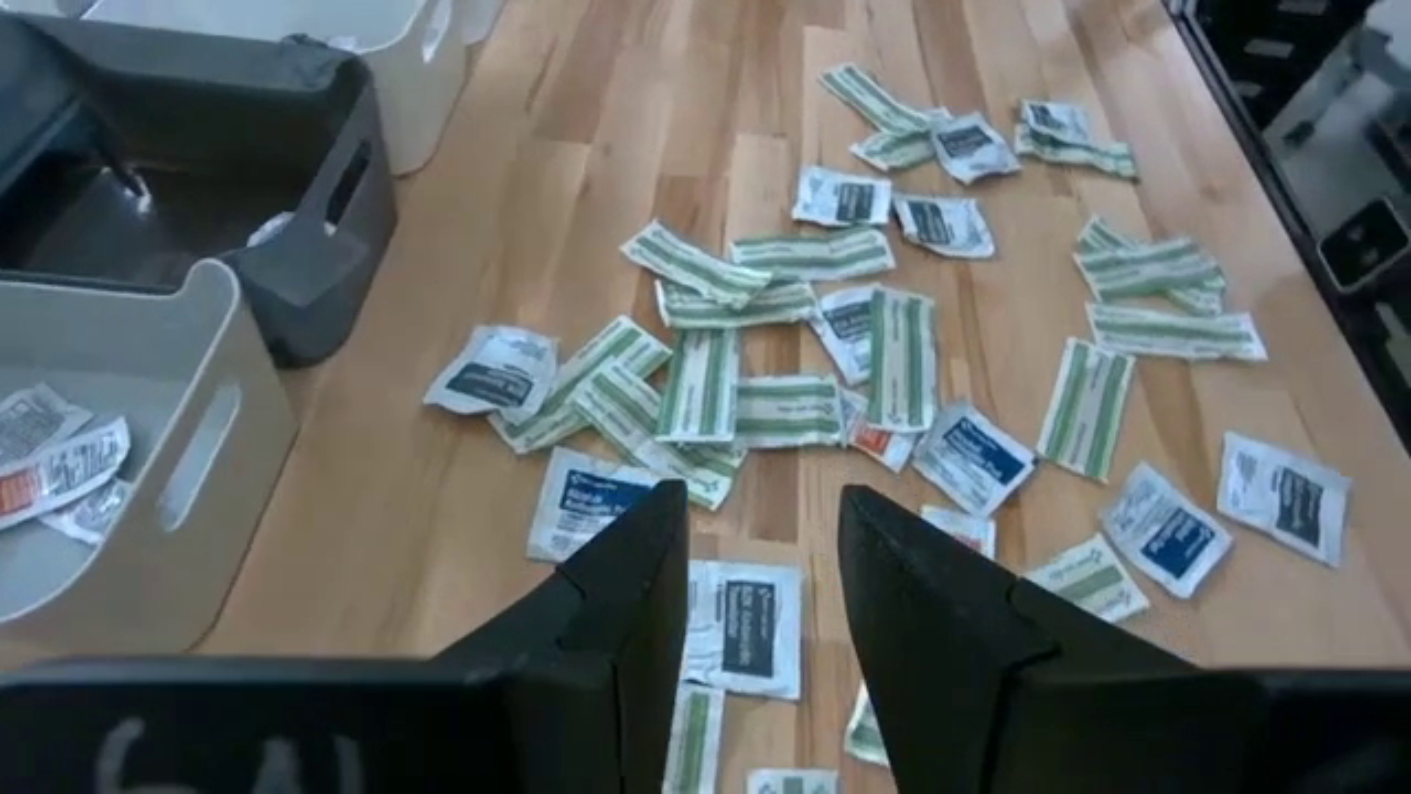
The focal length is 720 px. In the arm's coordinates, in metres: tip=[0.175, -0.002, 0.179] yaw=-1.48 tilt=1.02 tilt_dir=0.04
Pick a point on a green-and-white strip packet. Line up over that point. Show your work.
Green-and-white strip packet: at (673, 256)
Going straight down, the gripper lands at: (699, 773)
Offset right in the image ≈ -0.017 m
Offset up in the image ≈ 0.251 m
Image right, in the arm's axes = (cos(yaw), sin(yaw)) = (cos(-1.48), sin(-1.48)) = (0.091, -0.996)
Image up, in the arm's axes = (-sin(yaw), cos(yaw)) = (0.996, 0.091)
Move = offset right × image right + offset up × image up = -0.017 × (0.091, -0.996) + 0.251 × (0.996, 0.091) = (0.248, 0.040) m
New position = tip + move = (0.175, -0.002) + (0.248, 0.040) = (0.423, 0.038) m
Length of the move = √(0.248² + 0.040²) = 0.251 m
Already lined up (within 0.02 m)? 0.251 ≥ 0.02, so no
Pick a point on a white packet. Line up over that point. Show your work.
White packet: at (1282, 492)
Going straight down, the gripper lands at: (699, 773)
Offset right in the image ≈ 0.277 m
Offset up in the image ≈ 0.122 m
Image right, in the arm's axes = (cos(yaw), sin(yaw)) = (cos(-1.48), sin(-1.48)) = (0.091, -0.996)
Image up, in the arm's axes = (-sin(yaw), cos(yaw)) = (0.996, 0.091)
Move = offset right × image right + offset up × image up = 0.277 × (0.091, -0.996) + 0.122 × (0.996, 0.091) = (0.147, -0.265) m
New position = tip + move = (0.175, -0.002) + (0.147, -0.265) = (0.322, -0.267) m
Length of the move = √(0.147² + (-0.265)²) = 0.303 m
Already lined up (within 0.02 m)? 0.303 ≥ 0.02, so no
